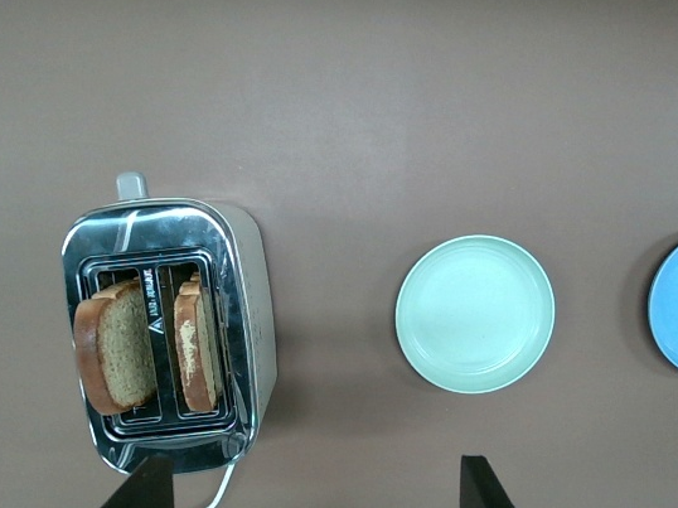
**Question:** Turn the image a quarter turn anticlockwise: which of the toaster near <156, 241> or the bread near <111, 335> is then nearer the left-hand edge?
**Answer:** the toaster

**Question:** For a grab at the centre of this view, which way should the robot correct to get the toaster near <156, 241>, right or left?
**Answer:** left

